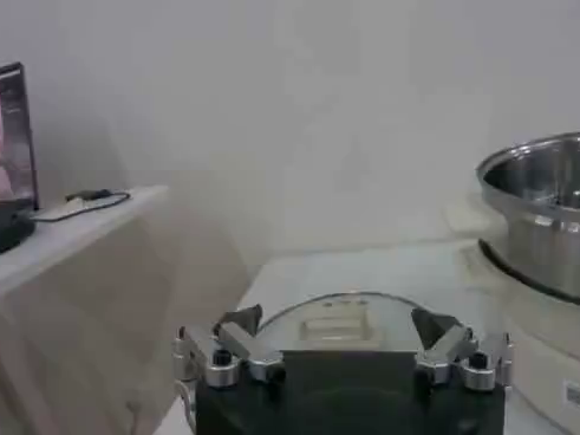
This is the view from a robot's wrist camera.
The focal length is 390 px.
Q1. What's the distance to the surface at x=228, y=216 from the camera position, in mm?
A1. The surface at x=228, y=216 sits about 867 mm away.

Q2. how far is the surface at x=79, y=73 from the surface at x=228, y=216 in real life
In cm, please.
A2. I get 42.3 cm.

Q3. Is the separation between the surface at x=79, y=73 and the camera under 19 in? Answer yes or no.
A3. no

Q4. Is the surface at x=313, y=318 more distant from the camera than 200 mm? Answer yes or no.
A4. yes

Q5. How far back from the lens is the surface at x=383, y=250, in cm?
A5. That's 76.3 cm.

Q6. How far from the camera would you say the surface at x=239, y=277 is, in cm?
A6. 92.1 cm or so.

